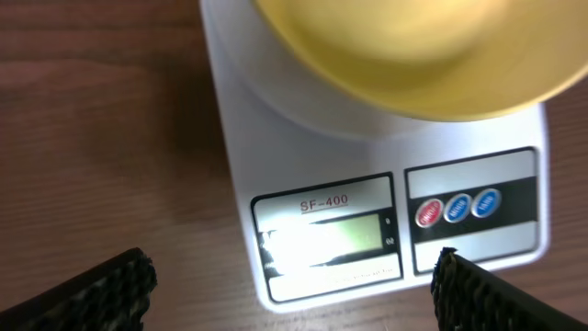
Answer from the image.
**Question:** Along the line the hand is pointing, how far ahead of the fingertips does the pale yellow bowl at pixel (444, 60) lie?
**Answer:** 5.3 cm

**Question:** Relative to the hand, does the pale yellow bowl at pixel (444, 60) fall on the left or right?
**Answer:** right

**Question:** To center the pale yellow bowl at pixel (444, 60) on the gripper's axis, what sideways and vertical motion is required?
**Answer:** right: 5.9 cm; up: 5.8 cm

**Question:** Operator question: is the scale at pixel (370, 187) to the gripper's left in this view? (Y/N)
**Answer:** N

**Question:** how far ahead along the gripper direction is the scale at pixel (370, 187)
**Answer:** 5.1 cm

